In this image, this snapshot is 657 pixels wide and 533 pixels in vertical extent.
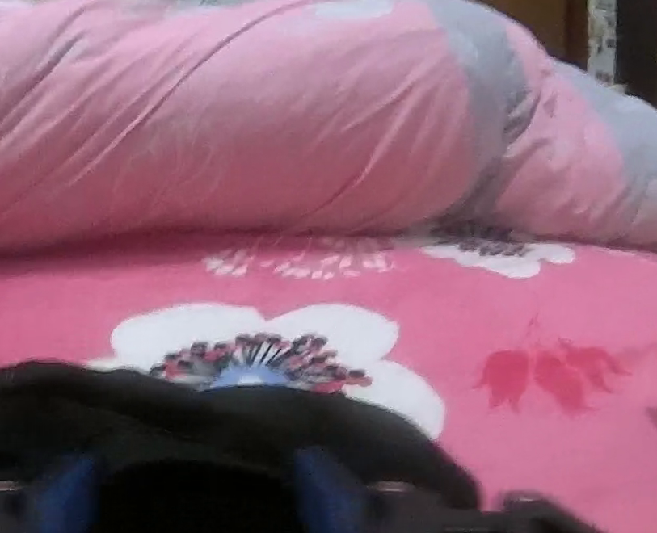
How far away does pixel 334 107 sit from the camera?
0.530 m

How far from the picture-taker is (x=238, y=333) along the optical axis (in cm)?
40.6

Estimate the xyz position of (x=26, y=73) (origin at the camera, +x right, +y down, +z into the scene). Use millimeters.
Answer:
(-240, -165, 434)

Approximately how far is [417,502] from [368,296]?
0.397 metres

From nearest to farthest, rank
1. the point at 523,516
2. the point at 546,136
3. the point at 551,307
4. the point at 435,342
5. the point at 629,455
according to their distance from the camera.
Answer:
1. the point at 523,516
2. the point at 629,455
3. the point at 435,342
4. the point at 551,307
5. the point at 546,136

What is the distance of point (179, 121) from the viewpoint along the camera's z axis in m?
0.478

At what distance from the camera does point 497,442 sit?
1.011ft

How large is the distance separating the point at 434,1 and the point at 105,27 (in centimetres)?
37.7

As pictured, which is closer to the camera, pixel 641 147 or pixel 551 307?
pixel 551 307

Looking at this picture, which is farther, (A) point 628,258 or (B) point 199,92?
(A) point 628,258

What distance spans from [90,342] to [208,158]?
0.197 metres

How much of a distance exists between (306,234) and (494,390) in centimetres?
29.1

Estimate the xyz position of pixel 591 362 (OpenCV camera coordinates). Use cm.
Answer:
(19.4, 6.4, 40.9)

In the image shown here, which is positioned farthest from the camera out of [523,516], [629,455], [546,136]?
[546,136]

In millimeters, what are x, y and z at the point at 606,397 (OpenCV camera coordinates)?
(187, 80, 363)

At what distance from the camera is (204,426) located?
13.7cm

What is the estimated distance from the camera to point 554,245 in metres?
0.699

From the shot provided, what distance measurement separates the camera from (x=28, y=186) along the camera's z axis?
0.455 meters

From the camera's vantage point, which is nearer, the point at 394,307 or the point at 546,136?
the point at 394,307

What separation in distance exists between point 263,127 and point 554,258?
356 mm

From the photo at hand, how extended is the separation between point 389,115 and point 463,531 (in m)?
0.509

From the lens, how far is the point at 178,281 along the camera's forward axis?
0.483 meters

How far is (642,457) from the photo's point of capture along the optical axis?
301 mm
